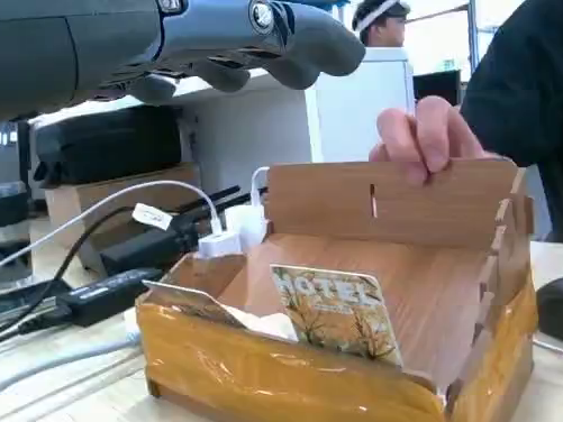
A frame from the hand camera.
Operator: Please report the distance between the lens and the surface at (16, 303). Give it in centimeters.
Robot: 54.0 cm
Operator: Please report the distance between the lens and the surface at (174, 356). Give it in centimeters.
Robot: 30.5 cm
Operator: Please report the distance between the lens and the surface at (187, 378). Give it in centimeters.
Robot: 30.4 cm
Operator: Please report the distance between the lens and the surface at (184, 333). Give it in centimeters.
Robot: 29.4 cm
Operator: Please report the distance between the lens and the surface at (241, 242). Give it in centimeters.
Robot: 50.2 cm
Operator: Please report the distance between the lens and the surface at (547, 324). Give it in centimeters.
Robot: 37.8 cm
